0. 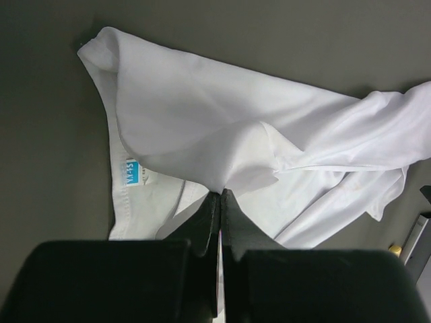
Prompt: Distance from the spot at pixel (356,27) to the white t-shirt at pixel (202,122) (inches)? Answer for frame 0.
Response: It comes to 8.6in.

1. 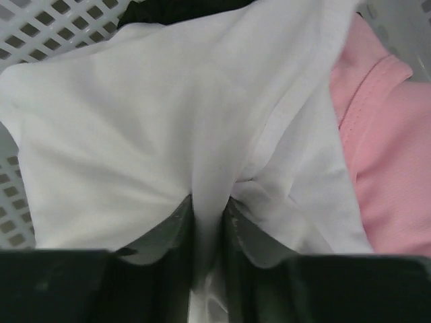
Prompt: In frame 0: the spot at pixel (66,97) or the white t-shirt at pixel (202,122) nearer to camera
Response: The nearer one is the spot at pixel (66,97).

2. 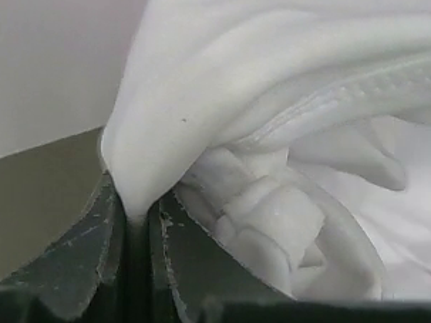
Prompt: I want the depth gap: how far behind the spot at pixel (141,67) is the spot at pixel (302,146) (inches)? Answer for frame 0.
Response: By about 3.6in.

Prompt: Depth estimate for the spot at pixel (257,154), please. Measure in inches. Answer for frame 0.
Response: Close to 7.8in.

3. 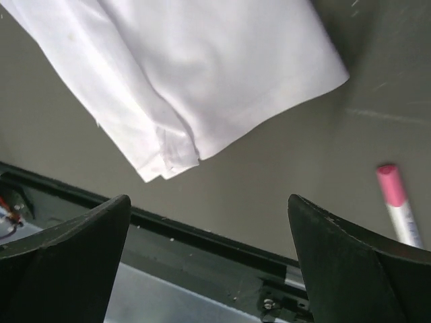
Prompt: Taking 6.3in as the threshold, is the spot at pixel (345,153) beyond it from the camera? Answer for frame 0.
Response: yes

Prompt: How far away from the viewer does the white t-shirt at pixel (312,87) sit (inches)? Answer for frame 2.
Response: Approximately 5.1in.

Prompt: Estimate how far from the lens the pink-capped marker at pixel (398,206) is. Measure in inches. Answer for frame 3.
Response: Maybe 7.7in.

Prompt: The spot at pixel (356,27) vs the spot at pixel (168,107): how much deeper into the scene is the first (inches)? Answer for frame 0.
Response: That's about 3.5in.

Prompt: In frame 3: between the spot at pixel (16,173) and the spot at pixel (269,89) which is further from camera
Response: It would be the spot at pixel (16,173).

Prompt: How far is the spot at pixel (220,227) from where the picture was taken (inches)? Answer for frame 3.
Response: 11.9in, roughly.

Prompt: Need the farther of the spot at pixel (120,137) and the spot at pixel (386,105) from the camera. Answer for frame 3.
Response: The spot at pixel (120,137).

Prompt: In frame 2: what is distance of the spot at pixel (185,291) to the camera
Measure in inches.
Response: 3.0in from the camera.

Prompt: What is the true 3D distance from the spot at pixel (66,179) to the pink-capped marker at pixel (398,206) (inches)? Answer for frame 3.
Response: Best guess: 15.3in.

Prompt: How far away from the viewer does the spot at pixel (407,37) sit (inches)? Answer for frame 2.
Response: It's 4.9in away.

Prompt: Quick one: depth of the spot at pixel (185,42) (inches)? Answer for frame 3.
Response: I'd estimate 7.5in.

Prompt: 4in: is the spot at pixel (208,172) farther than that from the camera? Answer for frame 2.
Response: yes

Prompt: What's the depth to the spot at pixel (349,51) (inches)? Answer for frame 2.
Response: Looks like 4.8in.

